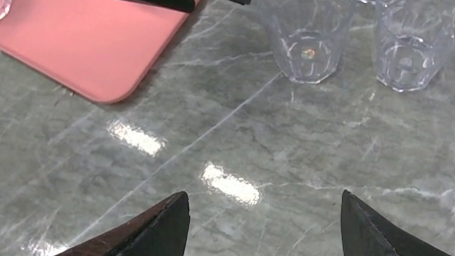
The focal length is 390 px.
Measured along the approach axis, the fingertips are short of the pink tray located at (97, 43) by 0.295 metres.
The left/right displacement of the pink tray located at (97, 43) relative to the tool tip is 0.202 metres to the left.
